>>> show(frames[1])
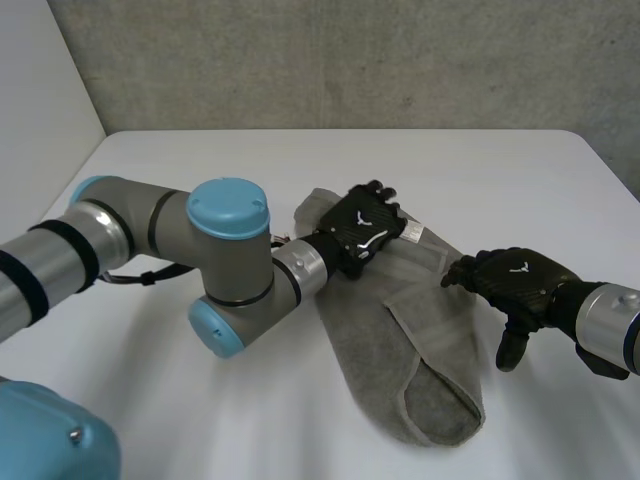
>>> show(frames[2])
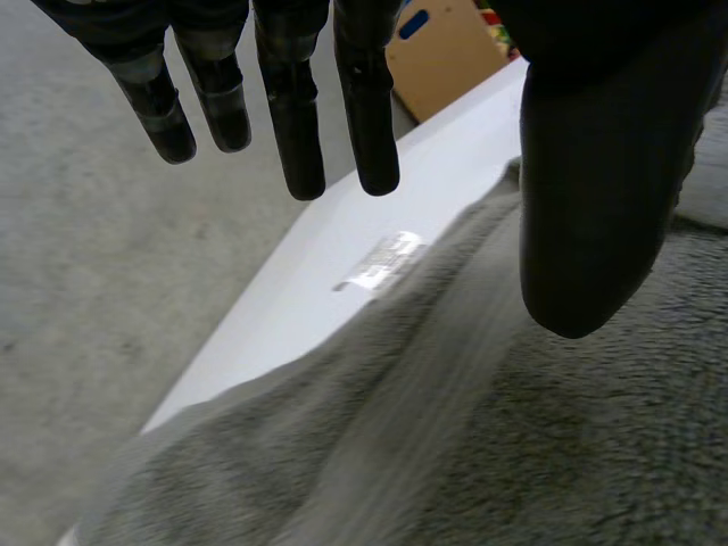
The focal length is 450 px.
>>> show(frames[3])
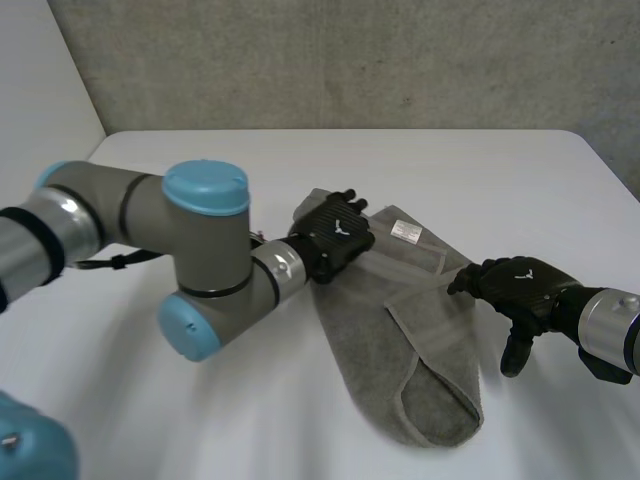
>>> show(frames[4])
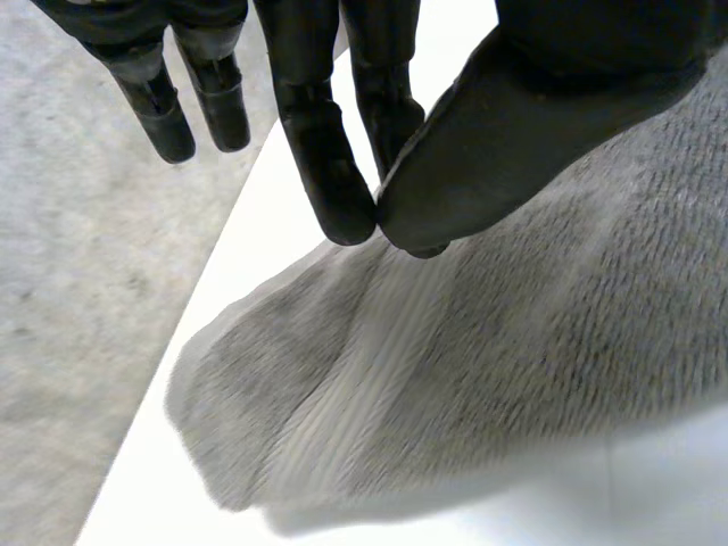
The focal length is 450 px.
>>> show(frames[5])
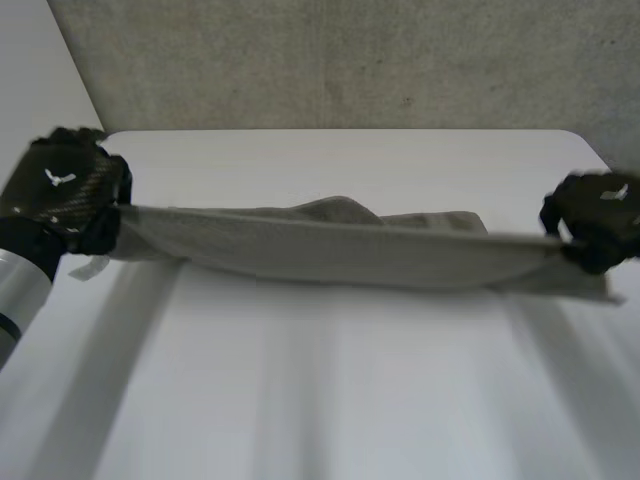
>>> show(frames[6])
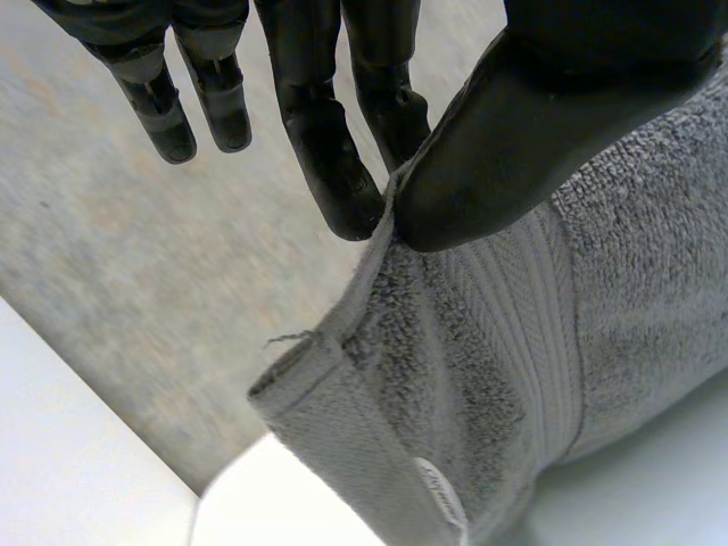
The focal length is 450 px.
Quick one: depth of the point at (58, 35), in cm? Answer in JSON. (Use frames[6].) {"estimate_cm": 61.2}
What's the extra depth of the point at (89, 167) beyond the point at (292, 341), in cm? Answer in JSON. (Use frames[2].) {"estimate_cm": 16.9}
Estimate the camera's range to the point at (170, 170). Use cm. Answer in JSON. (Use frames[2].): {"estimate_cm": 68.0}
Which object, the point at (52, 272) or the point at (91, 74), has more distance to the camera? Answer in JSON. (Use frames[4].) {"estimate": "point at (91, 74)"}
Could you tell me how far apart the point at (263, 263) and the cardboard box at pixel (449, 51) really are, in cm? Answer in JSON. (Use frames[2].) {"estimate_cm": 75.1}
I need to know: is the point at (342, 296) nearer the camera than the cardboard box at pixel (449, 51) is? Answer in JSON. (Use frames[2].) {"estimate": true}
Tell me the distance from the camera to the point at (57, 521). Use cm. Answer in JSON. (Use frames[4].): {"estimate_cm": 46.4}
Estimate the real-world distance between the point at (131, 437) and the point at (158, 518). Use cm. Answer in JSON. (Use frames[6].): {"estimate_cm": 14.1}
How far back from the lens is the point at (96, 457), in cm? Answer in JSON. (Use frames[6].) {"estimate_cm": 54.8}
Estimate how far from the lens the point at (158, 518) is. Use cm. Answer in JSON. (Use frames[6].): {"estimate_cm": 56.2}
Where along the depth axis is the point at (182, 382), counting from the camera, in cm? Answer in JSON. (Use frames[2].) {"estimate_cm": 56.3}
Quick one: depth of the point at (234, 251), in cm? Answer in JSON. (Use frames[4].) {"estimate_cm": 60.5}
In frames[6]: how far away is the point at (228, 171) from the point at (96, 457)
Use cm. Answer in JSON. {"estimate_cm": 42.6}
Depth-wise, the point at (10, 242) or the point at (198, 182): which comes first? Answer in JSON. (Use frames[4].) {"estimate": "point at (10, 242)"}
